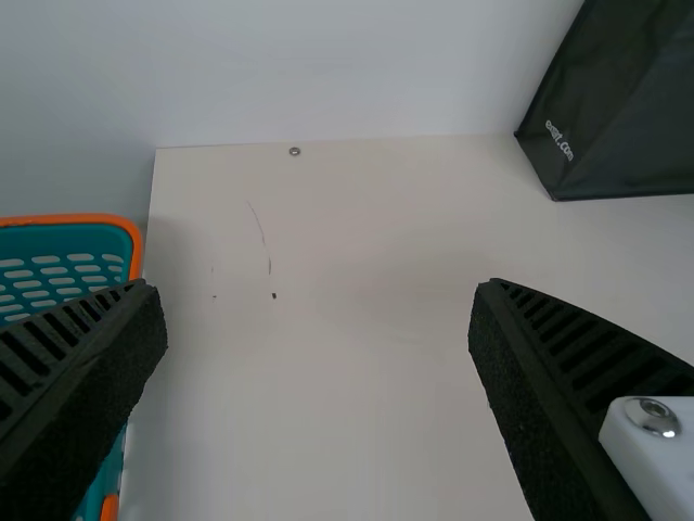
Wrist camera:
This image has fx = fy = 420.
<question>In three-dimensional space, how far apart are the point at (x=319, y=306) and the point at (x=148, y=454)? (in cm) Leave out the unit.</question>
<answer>18.9</answer>
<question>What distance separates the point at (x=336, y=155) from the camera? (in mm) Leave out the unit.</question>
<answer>540</answer>
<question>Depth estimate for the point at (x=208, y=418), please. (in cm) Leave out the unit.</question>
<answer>35.1</answer>
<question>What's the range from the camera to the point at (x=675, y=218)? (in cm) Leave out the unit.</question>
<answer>53.3</answer>
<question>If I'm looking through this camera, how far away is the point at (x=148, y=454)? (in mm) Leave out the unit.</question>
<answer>332</answer>
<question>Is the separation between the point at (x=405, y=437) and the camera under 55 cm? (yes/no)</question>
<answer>Yes</answer>
